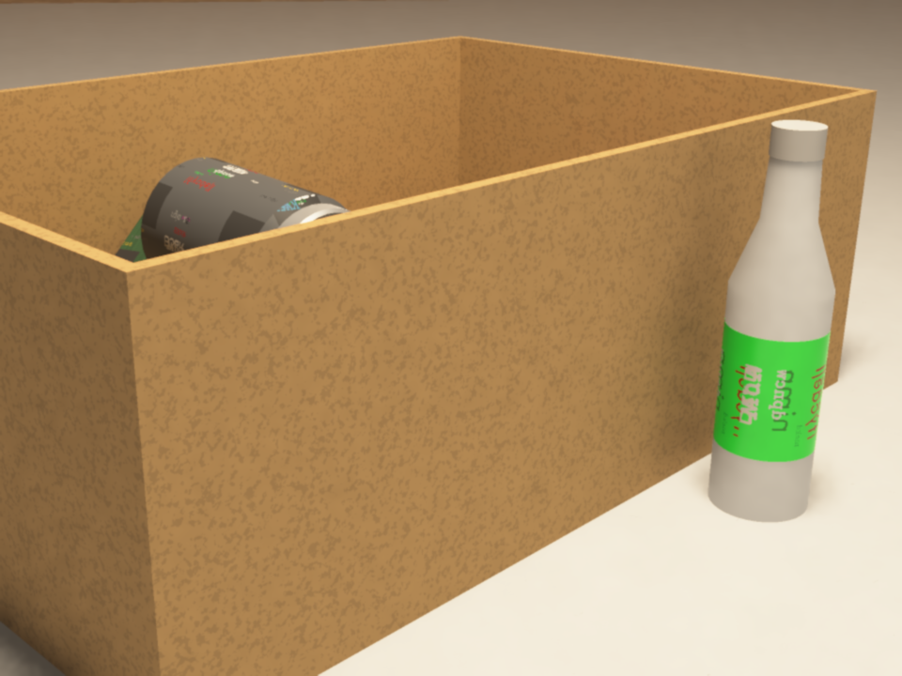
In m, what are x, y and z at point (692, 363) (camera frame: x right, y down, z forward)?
(0.150, 0.016, 0.768)

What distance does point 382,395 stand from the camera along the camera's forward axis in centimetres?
56.8

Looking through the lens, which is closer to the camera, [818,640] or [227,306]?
[227,306]

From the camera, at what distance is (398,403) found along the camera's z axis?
1.896 ft

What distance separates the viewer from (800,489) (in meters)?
0.728

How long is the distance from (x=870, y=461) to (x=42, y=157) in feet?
1.942

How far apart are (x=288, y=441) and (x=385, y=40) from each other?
2.367 metres

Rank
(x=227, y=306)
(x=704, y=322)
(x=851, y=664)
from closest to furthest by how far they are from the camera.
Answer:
(x=227, y=306) → (x=851, y=664) → (x=704, y=322)

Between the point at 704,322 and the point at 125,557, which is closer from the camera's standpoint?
the point at 125,557

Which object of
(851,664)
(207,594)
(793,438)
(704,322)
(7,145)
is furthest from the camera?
(7,145)

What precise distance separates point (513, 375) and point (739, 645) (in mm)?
176

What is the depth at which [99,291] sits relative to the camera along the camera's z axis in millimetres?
468

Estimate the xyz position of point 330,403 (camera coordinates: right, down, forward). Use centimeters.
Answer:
(-5.3, 2.9, 54.5)

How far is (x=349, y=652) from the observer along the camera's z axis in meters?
0.598

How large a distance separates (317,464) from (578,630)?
0.172m

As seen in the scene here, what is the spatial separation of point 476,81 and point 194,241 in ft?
1.556

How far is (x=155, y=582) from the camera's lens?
1.635 ft

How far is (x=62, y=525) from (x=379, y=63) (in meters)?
0.599

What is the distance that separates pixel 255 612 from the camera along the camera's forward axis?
544 mm

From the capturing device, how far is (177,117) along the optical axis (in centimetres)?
91.0

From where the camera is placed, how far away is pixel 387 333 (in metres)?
0.560

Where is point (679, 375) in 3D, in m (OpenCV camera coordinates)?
(0.141, 0.023, 0.760)
